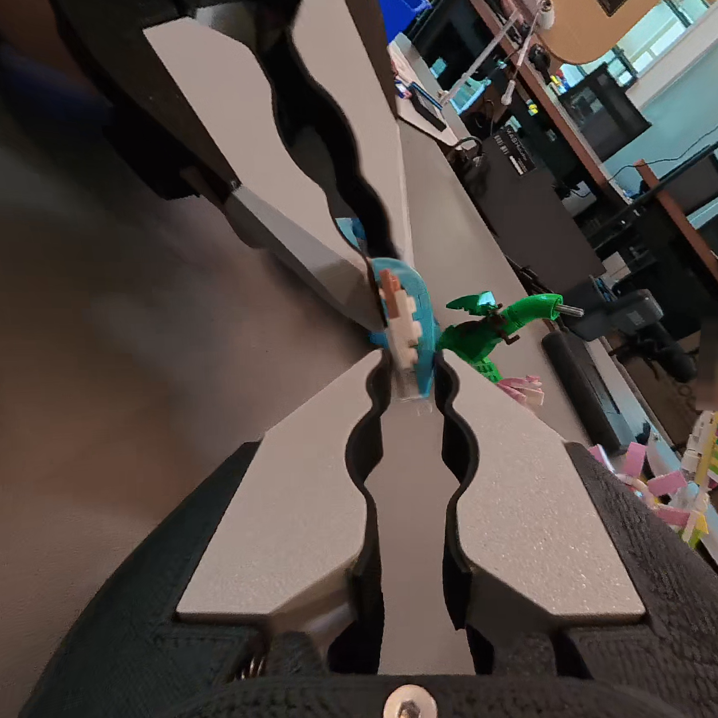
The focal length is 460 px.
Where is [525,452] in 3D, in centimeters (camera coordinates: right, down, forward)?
(3.4, 1.9, 8.8)

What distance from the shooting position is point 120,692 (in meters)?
0.057

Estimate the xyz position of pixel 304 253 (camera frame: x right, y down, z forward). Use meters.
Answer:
(-0.015, -0.031, 0.150)

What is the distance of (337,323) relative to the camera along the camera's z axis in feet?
0.816

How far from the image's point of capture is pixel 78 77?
181mm

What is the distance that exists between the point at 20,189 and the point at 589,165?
178.9cm

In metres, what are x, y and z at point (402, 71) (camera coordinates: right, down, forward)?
(0.062, -0.347, 0.597)

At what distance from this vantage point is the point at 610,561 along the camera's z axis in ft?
0.210

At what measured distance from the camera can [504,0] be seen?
7.244ft

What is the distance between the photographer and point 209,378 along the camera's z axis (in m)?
0.180

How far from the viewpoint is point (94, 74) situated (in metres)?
0.131

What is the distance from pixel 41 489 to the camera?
12.9 cm

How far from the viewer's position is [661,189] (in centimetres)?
142.4
